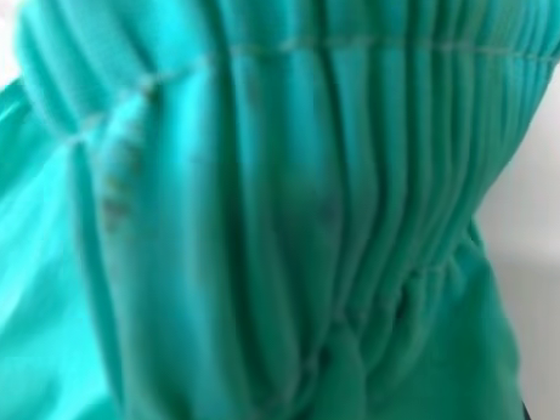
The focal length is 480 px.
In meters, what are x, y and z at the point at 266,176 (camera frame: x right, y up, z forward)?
(-0.002, 0.005, 0.077)

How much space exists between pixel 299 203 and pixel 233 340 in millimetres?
24

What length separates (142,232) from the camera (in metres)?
0.063

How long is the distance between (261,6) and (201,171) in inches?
0.91

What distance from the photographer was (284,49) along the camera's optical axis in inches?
2.47

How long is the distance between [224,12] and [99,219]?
1.20 inches

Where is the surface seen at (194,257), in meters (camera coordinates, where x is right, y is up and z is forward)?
(-0.012, -0.007, 0.069)

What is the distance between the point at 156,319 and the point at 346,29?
0.048 meters

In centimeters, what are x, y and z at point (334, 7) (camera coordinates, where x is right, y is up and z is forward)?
(0.7, 2.7, 6.3)

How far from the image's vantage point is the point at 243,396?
70 mm

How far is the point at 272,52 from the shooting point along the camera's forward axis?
63 millimetres

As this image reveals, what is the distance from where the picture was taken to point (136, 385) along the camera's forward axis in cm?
6.2

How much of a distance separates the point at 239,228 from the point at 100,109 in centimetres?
2.6

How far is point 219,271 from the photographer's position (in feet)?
0.234

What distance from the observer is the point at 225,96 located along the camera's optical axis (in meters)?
0.063

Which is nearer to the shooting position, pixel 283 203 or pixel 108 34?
pixel 108 34

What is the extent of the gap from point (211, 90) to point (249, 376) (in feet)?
0.142

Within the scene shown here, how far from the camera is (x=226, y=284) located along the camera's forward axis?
7.2 cm

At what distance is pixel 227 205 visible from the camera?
0.247 ft
